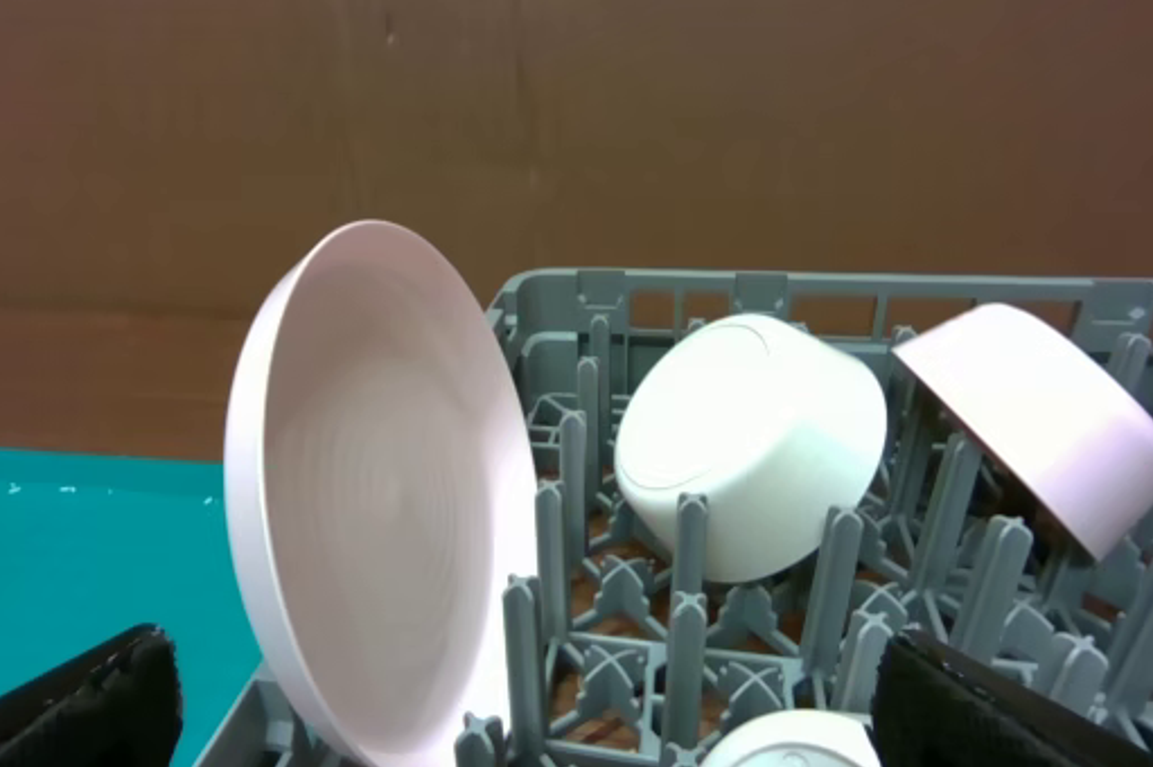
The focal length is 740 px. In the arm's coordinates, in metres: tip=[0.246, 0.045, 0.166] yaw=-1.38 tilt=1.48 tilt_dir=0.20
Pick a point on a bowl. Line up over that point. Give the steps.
Bowl: pixel (752, 425)
Where the gripper would land: below the image
Error right in the image ≈ 0.080 m
Error up in the image ≈ 0.169 m
Image right, in the arm's axes = (cos(yaw), sin(yaw)) = (cos(-1.38), sin(-1.38)) = (0.190, -0.982)
Image up, in the arm's axes = (-sin(yaw), cos(yaw)) = (0.982, 0.190)
Move = error right · image right + error up · image up = 0.080 · (0.190, -0.982) + 0.169 · (0.982, 0.190) = (0.181, -0.046) m
New position = tip + move = (0.246, 0.045) + (0.181, -0.046) = (0.427, -0.001) m
Distance to move = √(0.181² + (-0.046)²) = 0.187 m
Lined up to begin with (within 0.02 m)? 0.187 ≥ 0.02, so no
